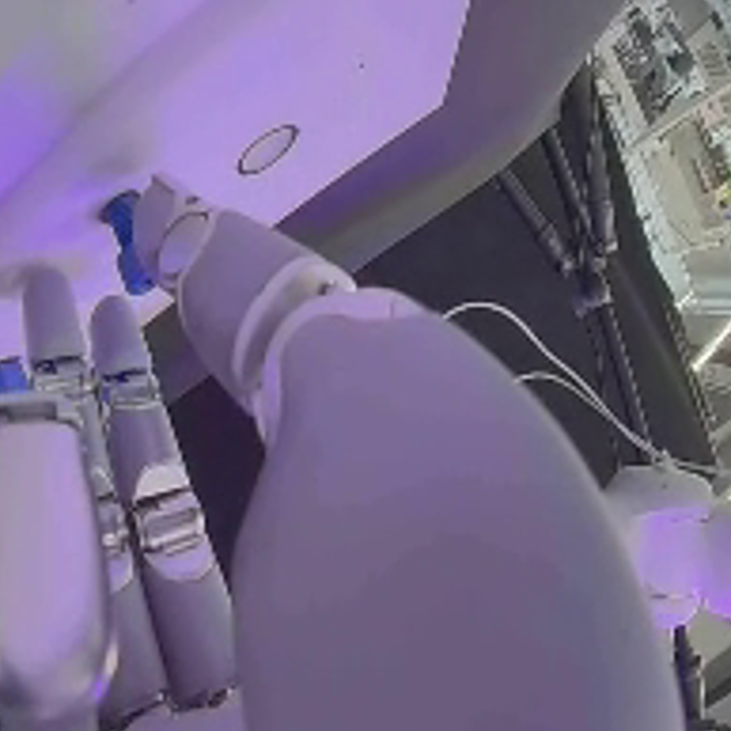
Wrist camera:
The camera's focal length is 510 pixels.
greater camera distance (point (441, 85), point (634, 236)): Point (634, 236).
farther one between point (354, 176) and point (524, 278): Point (524, 278).
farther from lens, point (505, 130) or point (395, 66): Point (505, 130).
